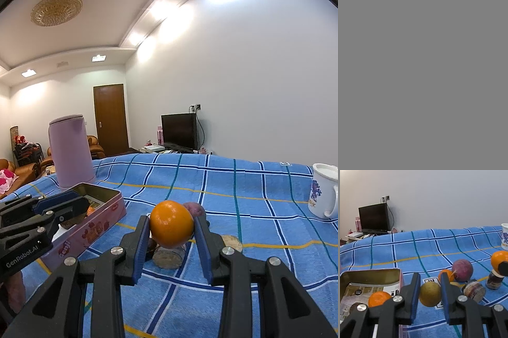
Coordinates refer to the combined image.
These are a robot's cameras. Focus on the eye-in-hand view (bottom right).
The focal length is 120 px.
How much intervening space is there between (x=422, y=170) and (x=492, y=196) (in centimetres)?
94.1

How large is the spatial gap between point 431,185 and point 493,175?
0.788 meters

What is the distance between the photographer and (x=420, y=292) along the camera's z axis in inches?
4.61

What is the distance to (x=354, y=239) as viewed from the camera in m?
1.885

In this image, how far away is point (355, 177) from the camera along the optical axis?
186.6 centimetres

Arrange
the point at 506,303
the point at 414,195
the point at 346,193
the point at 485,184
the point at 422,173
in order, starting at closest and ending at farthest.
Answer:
1. the point at 506,303
2. the point at 485,184
3. the point at 422,173
4. the point at 414,195
5. the point at 346,193

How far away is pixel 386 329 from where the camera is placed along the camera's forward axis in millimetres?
54

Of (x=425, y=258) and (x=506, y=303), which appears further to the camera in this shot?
(x=425, y=258)

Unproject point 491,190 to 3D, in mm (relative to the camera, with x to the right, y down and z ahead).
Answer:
(750, -707, 1039)

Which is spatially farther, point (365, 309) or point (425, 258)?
point (425, 258)

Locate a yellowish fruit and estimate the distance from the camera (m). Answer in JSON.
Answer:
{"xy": [429, 293], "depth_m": 0.113}

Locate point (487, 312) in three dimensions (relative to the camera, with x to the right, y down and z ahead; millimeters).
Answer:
(43, 42, 67)

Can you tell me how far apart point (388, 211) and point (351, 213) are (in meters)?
1.306

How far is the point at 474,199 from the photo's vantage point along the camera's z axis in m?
1.178

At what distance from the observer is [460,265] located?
252mm

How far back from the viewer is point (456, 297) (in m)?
0.081

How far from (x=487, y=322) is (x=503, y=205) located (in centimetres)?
141.9

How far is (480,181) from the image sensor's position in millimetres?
1052
